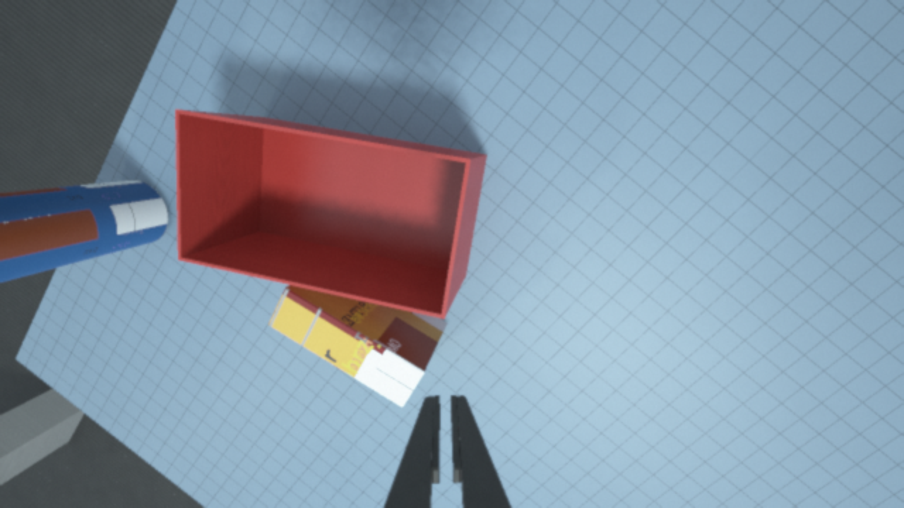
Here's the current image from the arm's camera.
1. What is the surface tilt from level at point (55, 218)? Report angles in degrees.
90
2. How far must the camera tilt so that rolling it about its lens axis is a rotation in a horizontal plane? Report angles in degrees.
18
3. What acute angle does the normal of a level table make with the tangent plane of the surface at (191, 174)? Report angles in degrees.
0
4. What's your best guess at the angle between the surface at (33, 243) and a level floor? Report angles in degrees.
90
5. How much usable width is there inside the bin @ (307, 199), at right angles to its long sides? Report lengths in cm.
9
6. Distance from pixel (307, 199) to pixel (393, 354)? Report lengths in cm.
15
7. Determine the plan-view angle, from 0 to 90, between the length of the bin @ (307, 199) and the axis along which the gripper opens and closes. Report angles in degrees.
10
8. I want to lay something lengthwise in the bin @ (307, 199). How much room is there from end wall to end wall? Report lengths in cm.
17
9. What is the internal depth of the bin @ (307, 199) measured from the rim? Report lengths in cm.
8
